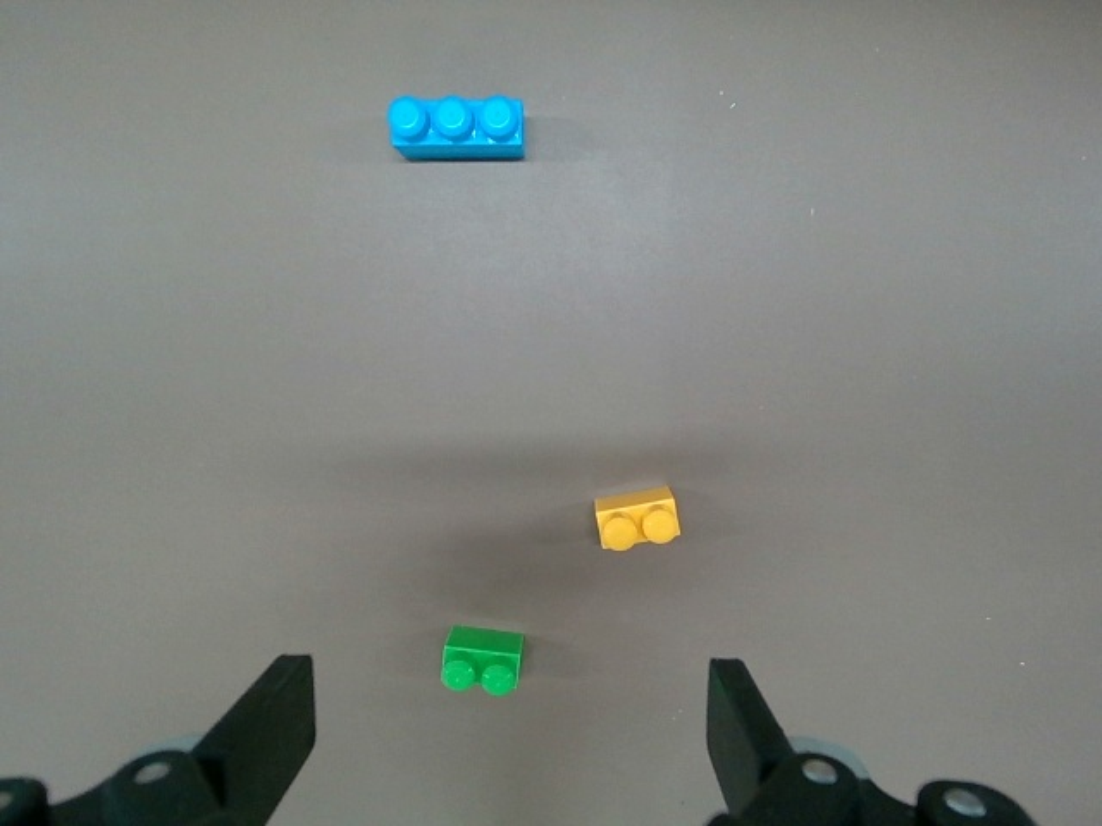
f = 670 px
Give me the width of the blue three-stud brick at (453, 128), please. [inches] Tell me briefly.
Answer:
Probably around 1.8 in.
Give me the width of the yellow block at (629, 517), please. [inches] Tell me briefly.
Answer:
Probably around 1.6 in.
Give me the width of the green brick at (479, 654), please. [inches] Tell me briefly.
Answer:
Probably around 2.5 in.
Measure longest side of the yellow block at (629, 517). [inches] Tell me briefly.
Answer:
2.3 in, roughly.
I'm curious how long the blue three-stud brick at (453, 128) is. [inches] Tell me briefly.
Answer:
That's around 3.6 in.
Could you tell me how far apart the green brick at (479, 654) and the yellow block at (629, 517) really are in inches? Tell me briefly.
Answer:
Approximately 6.6 in.
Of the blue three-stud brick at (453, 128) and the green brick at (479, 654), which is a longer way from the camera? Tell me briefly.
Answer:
The green brick is further away.
